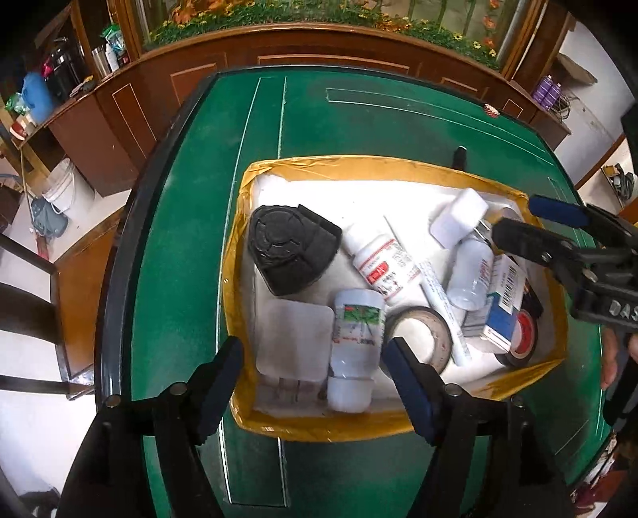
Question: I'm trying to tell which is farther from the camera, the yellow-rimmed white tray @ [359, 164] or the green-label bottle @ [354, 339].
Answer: the yellow-rimmed white tray

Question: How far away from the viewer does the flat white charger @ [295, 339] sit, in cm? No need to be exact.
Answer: 15 cm

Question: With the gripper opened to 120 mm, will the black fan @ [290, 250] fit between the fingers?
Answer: yep

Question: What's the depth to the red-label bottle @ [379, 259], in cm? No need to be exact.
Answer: 16 cm

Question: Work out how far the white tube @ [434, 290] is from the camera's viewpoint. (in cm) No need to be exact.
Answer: 18 cm

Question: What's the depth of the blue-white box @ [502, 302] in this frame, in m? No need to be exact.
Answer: 0.15 m

